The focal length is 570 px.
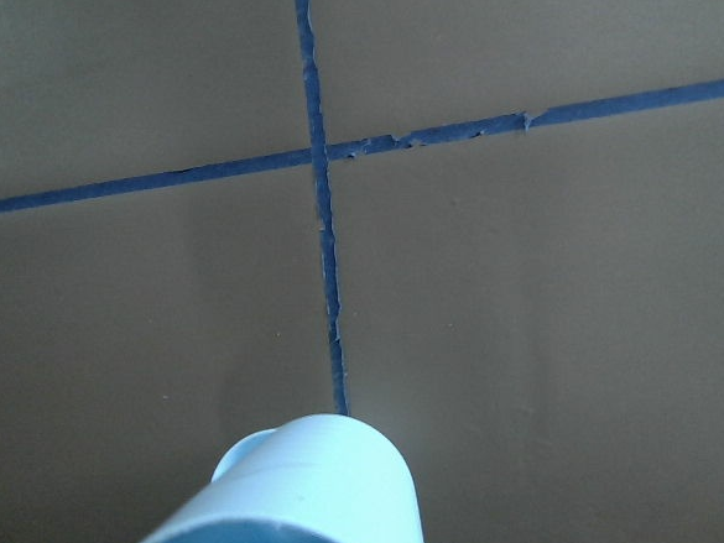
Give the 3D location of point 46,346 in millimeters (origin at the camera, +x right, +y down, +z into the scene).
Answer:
(-223, 53, 408)

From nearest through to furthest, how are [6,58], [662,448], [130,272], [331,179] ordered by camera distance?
[662,448], [331,179], [130,272], [6,58]

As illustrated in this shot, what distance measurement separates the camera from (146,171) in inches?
15.50

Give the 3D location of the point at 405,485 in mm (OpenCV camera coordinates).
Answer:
(12, 60, 159)

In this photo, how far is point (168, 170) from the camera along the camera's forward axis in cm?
39.0

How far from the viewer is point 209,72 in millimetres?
385

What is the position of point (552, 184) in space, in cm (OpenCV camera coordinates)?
(11.0, -5.0, 32.9)

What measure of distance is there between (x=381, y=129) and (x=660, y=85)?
16.0 cm

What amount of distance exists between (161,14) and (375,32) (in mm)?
153

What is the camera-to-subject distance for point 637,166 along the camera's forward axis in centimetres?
31.8

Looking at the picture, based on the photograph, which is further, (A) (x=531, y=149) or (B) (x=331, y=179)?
(B) (x=331, y=179)

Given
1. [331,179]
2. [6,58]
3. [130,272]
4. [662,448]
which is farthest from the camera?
[6,58]

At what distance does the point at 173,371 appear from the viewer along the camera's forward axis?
38.3 cm

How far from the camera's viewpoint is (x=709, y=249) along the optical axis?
1.009ft

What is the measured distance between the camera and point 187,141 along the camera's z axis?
38.7cm

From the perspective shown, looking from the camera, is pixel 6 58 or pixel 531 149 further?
pixel 6 58

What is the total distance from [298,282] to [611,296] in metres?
0.186

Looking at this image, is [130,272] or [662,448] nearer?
[662,448]

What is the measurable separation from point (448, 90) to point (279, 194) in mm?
124

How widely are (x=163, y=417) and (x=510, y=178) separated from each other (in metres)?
0.271

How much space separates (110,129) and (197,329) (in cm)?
15.4

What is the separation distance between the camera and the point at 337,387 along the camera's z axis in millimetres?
356

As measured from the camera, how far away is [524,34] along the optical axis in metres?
0.336
